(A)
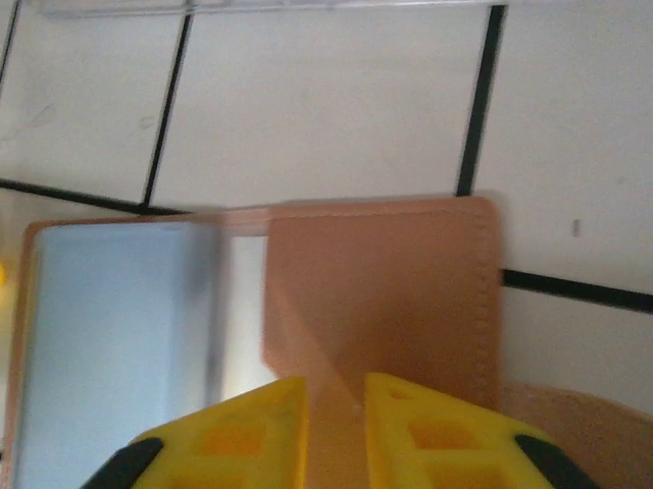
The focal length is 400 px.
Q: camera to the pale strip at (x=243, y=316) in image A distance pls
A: The camera sees the pale strip at (x=243, y=316) in image A at a depth of 11.4 centimeters.
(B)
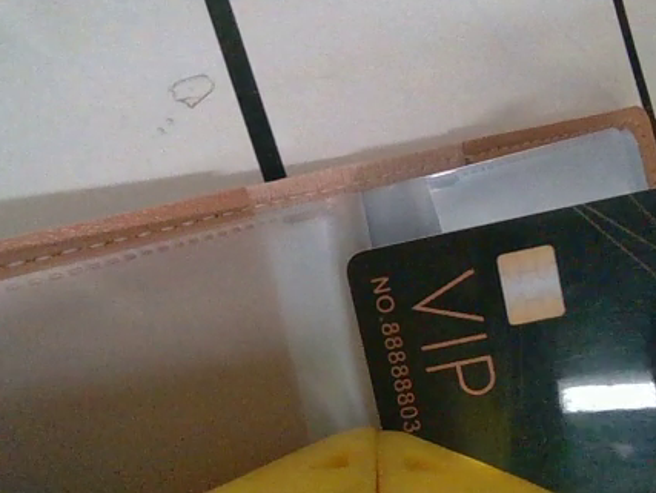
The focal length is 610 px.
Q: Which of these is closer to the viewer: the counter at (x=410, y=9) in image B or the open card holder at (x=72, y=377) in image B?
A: Between the counter at (x=410, y=9) in image B and the open card holder at (x=72, y=377) in image B, the one more in the foreground is the open card holder.
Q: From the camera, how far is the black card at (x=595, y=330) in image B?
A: The depth of the black card at (x=595, y=330) in image B is 8.8 centimeters.
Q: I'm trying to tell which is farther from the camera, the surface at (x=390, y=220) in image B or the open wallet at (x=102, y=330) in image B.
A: Depth comparison of the surface at (x=390, y=220) in image B and the open wallet at (x=102, y=330) in image B: the farther is the surface at (x=390, y=220) in image B.
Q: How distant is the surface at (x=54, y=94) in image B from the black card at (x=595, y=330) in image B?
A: A straight line from the black card at (x=595, y=330) in image B to the surface at (x=54, y=94) in image B would be 8.2 centimeters long.
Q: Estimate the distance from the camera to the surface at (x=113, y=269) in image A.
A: The z-distance from the camera to the surface at (x=113, y=269) in image A is 12.3 centimeters.
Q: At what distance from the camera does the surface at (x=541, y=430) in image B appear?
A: The surface at (x=541, y=430) in image B sits 9.0 centimeters from the camera.
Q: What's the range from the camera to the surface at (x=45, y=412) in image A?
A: Seen from the camera, the surface at (x=45, y=412) in image A lies at a depth of 12.7 centimeters.
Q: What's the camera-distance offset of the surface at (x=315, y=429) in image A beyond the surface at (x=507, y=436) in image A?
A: Depth-wise, the surface at (x=315, y=429) in image A exceeds the surface at (x=507, y=436) in image A by 3.9 centimeters.
